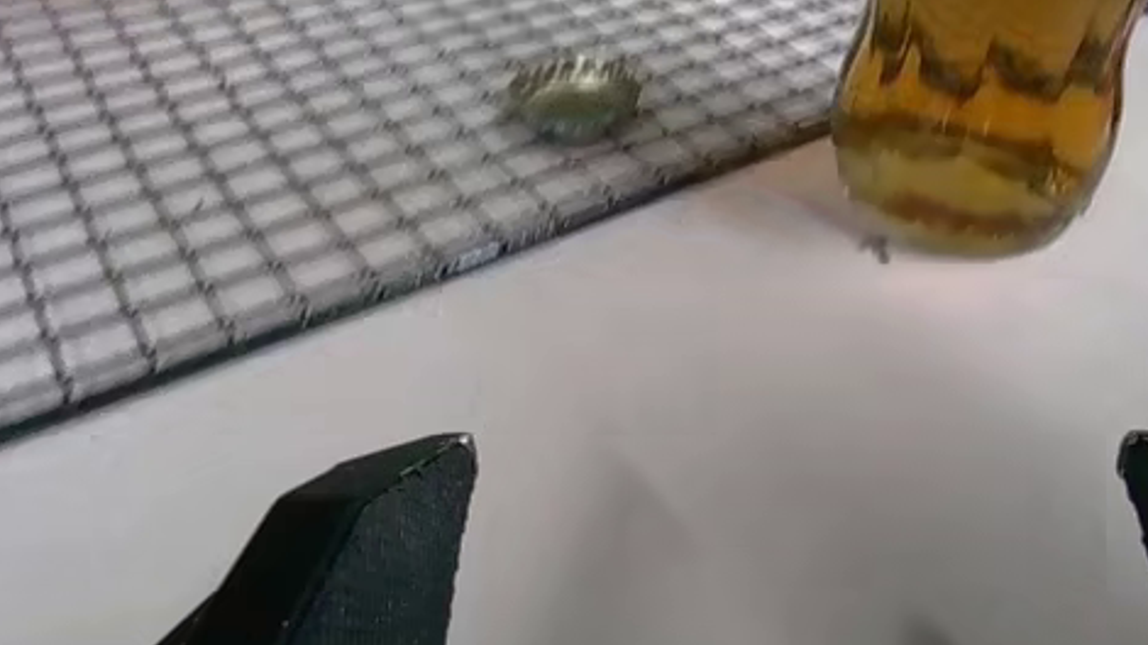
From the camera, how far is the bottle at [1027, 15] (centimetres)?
16.0 cm
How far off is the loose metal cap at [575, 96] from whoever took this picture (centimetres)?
20.2 cm
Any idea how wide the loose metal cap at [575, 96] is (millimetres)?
28 mm
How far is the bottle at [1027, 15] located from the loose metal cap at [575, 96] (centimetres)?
9.2 cm
